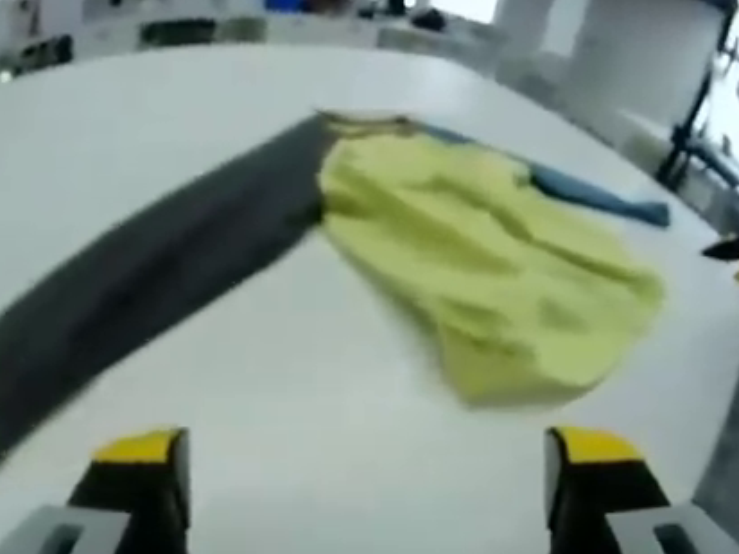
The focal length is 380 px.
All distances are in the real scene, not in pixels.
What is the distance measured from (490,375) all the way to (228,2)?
8.161 feet

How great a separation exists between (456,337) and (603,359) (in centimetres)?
13.0

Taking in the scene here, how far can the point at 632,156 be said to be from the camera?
5.948 ft

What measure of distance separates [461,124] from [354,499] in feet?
1.88

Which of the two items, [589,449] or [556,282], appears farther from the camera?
[556,282]

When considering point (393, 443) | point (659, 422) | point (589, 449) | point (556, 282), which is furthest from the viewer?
point (556, 282)

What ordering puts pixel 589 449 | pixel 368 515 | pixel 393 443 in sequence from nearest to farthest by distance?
pixel 589 449 → pixel 368 515 → pixel 393 443

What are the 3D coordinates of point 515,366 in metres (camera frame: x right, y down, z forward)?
(0.079, 0.048, 0.192)

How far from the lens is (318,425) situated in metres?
0.17

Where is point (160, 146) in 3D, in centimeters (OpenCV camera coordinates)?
(-21.9, -13.7, 34.1)

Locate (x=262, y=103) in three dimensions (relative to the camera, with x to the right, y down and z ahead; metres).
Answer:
(-0.148, -0.241, 0.477)

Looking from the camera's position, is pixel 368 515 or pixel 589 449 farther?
pixel 368 515

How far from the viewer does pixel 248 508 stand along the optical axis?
0.433 ft

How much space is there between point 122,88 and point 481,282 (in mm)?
615

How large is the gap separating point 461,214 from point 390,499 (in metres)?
0.24

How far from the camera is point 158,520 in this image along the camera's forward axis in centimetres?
6.1

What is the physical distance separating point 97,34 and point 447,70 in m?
1.88

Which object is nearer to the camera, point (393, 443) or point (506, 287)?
point (393, 443)

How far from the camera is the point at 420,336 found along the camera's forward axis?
0.22 m

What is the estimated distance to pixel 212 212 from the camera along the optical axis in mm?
265

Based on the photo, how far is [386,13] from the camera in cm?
248.6

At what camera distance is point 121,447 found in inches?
3.22

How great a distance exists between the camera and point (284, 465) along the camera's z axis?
0.15m
